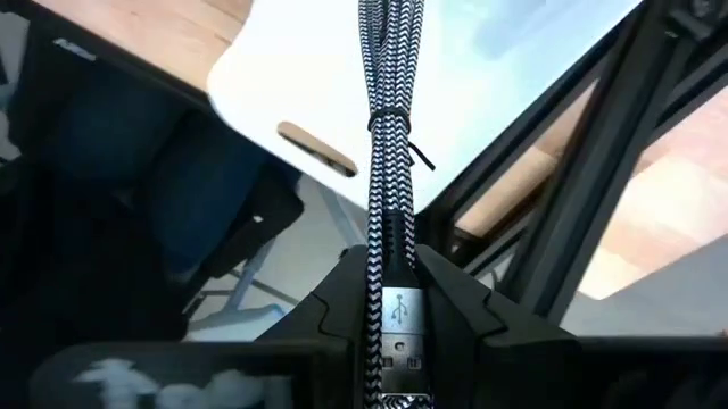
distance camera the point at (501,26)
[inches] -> roughly 8.3 in
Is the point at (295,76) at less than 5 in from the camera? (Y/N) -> N
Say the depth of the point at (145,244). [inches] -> roughly 27.5 in
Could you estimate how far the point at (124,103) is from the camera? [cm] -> roughly 53.7 cm
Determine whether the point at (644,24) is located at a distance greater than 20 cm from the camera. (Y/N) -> N
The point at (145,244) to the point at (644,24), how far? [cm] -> roughly 77.8 cm
